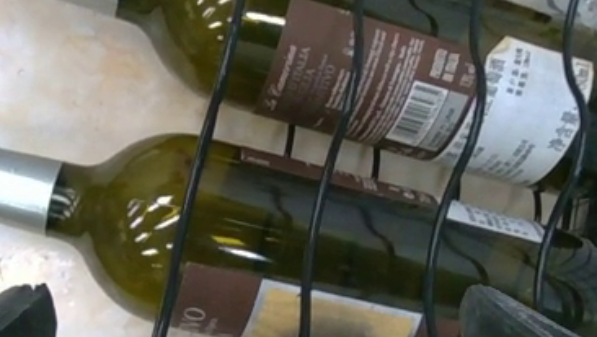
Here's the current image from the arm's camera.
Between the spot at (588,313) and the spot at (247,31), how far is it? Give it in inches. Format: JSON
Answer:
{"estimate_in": 6.7}
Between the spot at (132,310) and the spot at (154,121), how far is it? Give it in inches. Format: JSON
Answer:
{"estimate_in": 4.1}
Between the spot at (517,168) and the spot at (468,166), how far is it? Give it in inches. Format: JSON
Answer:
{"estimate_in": 0.8}
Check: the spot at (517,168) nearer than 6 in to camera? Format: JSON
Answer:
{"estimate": false}
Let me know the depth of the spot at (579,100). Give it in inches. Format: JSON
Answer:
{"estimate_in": 10.9}
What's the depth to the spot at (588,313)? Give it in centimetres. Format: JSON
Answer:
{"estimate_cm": 27.7}
